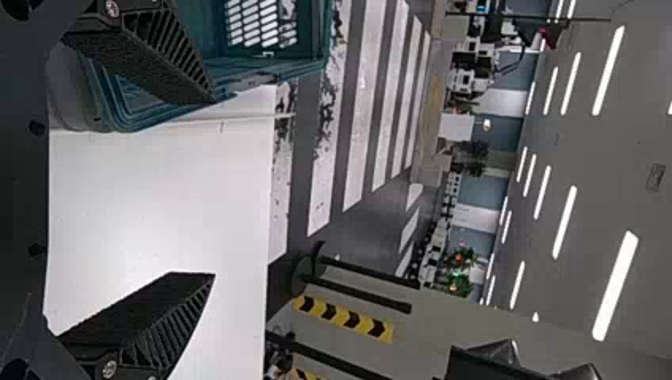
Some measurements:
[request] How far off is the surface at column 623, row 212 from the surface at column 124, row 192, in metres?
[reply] Roughly 4.69 m
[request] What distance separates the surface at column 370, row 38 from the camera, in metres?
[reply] Roughly 3.13 m
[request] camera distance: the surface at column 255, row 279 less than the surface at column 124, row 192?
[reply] Nope
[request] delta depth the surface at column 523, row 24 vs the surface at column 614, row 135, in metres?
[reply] Roughly 0.97 m
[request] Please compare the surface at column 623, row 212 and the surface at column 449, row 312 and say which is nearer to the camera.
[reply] The surface at column 449, row 312
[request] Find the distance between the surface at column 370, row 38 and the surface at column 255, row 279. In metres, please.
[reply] Roughly 2.94 m
